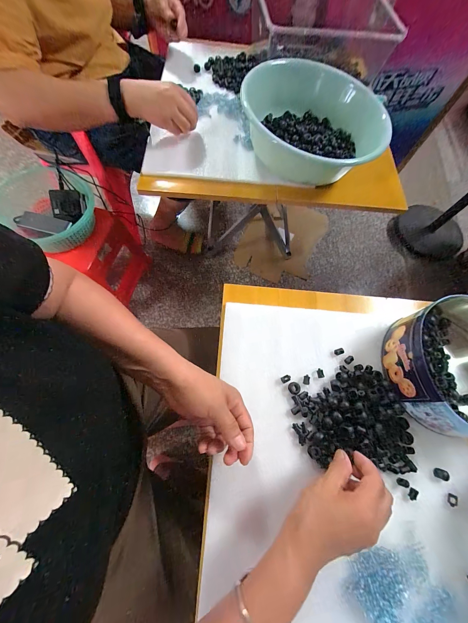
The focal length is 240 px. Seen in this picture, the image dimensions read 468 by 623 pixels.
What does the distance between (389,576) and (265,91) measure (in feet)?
2.953

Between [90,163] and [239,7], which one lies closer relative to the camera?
[90,163]

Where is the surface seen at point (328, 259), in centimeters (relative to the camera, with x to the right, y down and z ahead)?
(43.2, -23.8, 110.6)

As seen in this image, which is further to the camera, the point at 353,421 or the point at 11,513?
the point at 353,421

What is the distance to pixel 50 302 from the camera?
295mm

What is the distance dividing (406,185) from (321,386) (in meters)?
1.807

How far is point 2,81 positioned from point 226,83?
0.510 m

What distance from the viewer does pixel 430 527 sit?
31.1 centimetres

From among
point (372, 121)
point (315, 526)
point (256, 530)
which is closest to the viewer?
point (315, 526)

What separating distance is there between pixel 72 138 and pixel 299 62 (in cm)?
59.5

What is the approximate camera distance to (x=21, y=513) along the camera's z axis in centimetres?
15.8

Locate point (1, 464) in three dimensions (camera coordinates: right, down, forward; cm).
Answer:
(-14.9, 9.8, 15.5)

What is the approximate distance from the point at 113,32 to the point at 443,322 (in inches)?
43.44

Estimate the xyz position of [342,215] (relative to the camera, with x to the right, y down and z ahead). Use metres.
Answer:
(0.514, -0.458, 1.142)

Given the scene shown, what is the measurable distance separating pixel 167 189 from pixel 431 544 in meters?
0.713

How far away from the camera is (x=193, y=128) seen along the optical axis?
572mm

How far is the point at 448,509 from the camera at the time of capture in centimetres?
32.0

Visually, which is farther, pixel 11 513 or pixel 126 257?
pixel 126 257

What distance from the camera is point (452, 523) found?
31.5cm

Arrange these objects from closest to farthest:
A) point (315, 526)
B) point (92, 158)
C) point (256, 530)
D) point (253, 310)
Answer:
point (315, 526) < point (256, 530) < point (253, 310) < point (92, 158)

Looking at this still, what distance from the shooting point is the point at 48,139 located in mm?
682

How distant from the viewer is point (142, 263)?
3.297 ft

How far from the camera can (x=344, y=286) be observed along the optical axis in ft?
3.872
